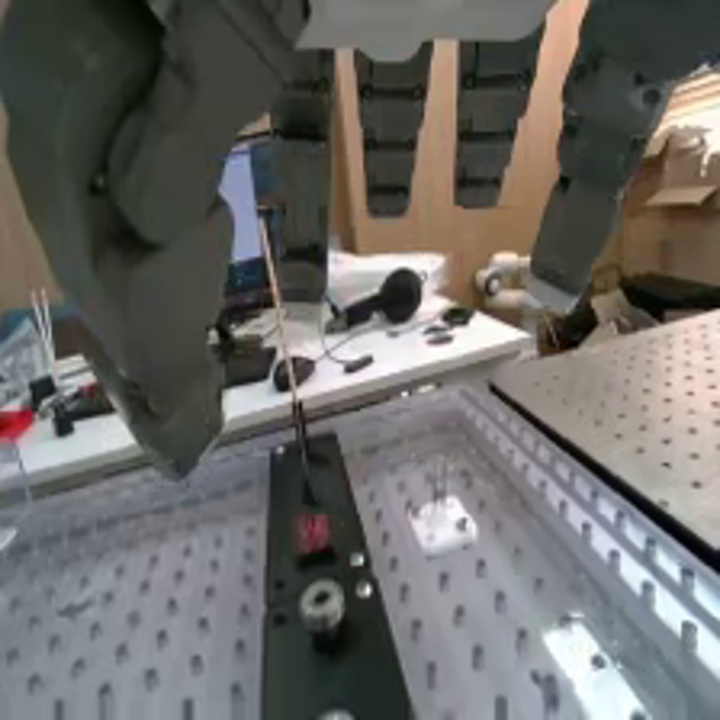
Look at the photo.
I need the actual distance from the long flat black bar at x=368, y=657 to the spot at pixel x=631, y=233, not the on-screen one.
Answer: around 3.421 metres
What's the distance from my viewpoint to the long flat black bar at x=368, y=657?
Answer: around 0.222 metres
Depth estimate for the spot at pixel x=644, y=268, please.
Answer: around 2.926 metres
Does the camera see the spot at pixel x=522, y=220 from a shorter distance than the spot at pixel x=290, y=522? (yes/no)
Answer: no
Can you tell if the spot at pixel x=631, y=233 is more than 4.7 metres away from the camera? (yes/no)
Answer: no
